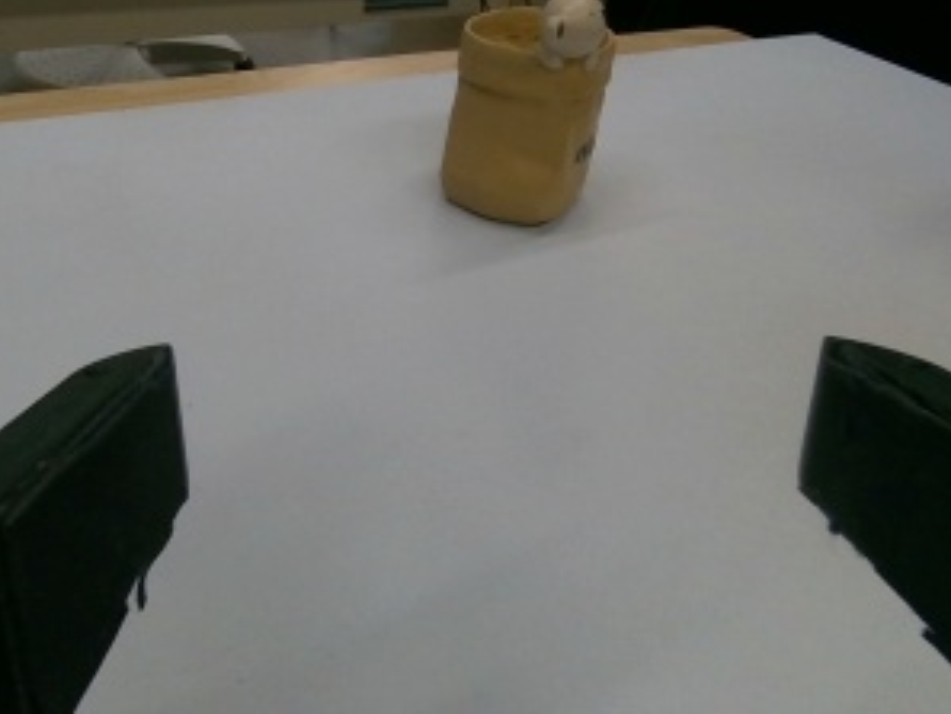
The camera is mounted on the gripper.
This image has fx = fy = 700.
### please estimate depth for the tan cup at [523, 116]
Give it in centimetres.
About 29.6cm

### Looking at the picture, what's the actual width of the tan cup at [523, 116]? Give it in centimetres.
About 6.2cm

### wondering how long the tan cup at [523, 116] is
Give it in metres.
About 0.093m

